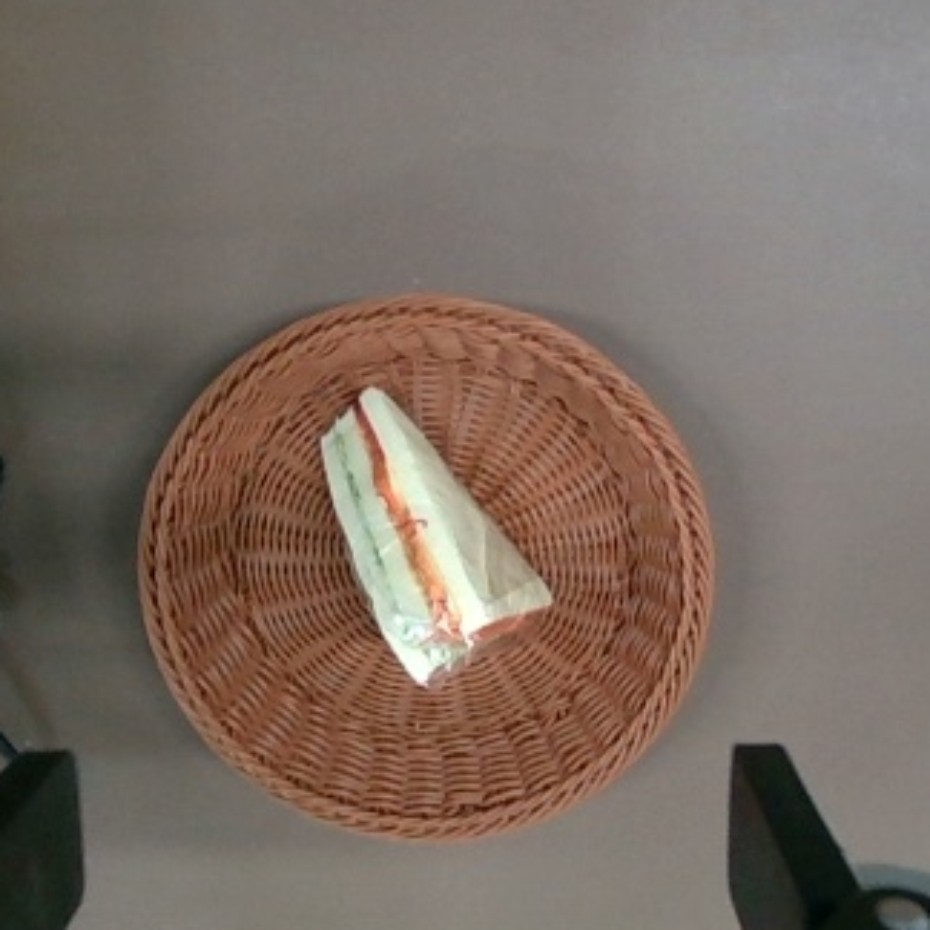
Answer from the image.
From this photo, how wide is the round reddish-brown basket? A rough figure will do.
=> 29 centimetres
